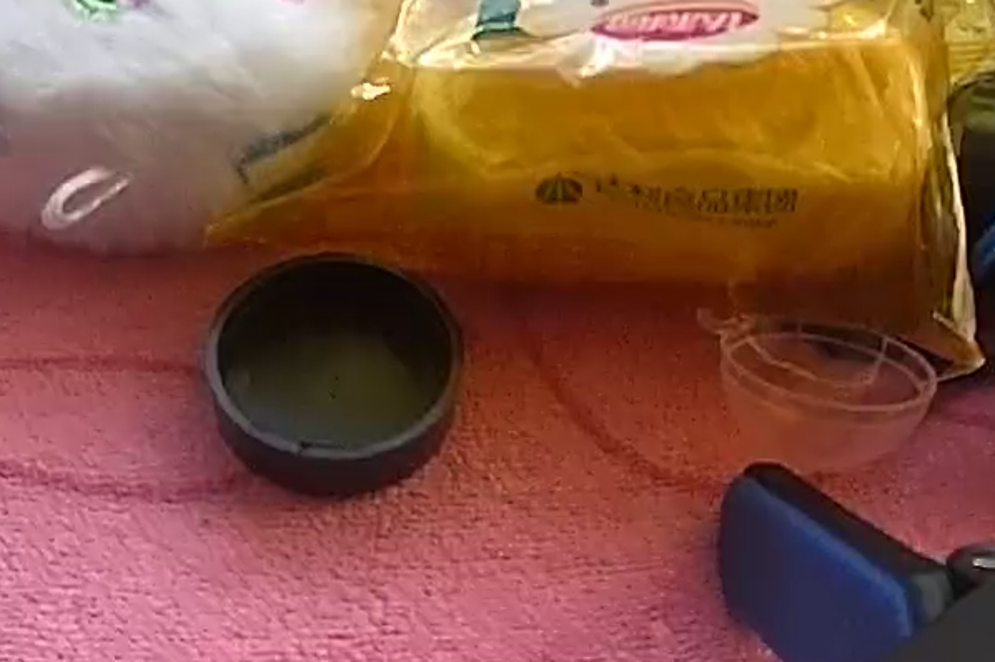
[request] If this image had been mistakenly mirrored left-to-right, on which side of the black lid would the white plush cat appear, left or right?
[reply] right
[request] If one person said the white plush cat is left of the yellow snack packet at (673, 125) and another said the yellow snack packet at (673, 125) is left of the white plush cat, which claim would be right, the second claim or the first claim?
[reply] the first claim
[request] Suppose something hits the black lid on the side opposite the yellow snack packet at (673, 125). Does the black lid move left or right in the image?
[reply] right
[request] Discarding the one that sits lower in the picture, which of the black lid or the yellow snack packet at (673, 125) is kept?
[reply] the yellow snack packet
